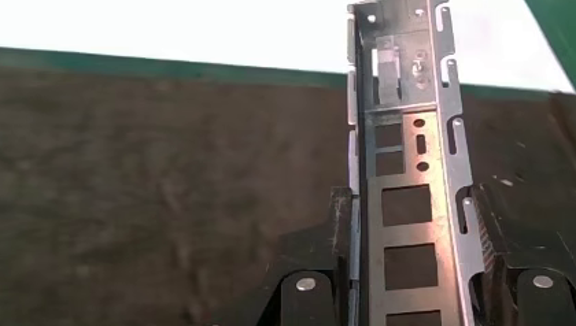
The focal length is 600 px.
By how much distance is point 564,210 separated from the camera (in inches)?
10.19

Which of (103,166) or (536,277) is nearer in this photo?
(536,277)

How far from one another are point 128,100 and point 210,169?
38 millimetres

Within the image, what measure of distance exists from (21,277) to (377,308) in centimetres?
10.0

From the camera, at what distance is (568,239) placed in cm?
24.9

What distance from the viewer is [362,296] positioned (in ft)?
0.502

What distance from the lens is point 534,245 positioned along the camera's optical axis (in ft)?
0.417

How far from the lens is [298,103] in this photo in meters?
0.248

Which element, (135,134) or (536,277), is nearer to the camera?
(536,277)

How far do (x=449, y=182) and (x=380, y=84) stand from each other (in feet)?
0.160

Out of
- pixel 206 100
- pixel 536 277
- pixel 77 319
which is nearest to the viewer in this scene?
pixel 536 277

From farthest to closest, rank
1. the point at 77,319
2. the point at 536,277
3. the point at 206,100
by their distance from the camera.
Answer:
the point at 206,100, the point at 77,319, the point at 536,277

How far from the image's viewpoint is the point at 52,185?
7.69 inches

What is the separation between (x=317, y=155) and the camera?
9.26 inches

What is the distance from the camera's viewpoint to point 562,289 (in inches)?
4.29

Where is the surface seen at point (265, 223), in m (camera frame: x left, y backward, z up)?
(0.007, -0.210, -0.021)

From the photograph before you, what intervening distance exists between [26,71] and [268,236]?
98 millimetres

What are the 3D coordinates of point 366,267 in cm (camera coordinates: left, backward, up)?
(-2.1, -15.7, -2.8)

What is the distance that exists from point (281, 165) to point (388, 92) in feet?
0.173

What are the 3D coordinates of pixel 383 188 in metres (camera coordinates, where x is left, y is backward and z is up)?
(-0.028, -0.173, -0.007)

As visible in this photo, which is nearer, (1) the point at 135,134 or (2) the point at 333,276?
(2) the point at 333,276

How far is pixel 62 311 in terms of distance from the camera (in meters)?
0.173
